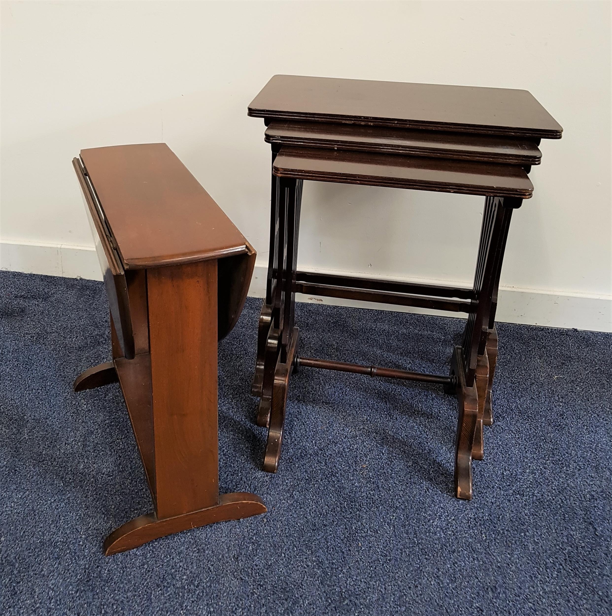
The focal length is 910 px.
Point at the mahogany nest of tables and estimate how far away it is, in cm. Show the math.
Location: (402, 161)
Edges: (276, 469), (411, 84)
Apparent span = sqrt((411 - 276)^2 + (469 - 84)^2) = 408 px
Actual span: about 64.3 cm
Depth = focal length * actual span / apparent span = 910 * 64.3 / 408 = 143.4 cm
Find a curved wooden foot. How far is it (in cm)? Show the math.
Location: (183, 521)
Edges: (104, 542), (262, 501)
Apparent span = sqrt((262 - 104)^2 + (542 - 501)^2) = 163 px
Actual span: about 24.4 cm
Depth = focal length * actual span / apparent span = 910 * 24.4 / 163 = 136.2 cm
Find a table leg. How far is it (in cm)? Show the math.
Location: (478, 340)
Edges: (461, 498), (498, 197)
Apparent span = sqrt((498 - 461)^2 + (498 - 197)^2) = 303 px
Actual span: about 49.4 cm
Depth = focal length * actual span / apparent span = 910 * 49.4 / 303 = 148.4 cm
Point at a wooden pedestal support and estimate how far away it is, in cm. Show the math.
Location: (172, 403)
Edges: (167, 267), (177, 531)
Apparent span = sqrt((177 - 167)^2 + (531 - 267)^2) = 264 px
Actual span: about 37.6 cm
Depth = focal length * actual span / apparent span = 910 * 37.6 / 264 = 129.6 cm
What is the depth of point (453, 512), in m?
1.43
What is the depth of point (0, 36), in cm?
182.3
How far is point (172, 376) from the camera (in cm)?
125.2
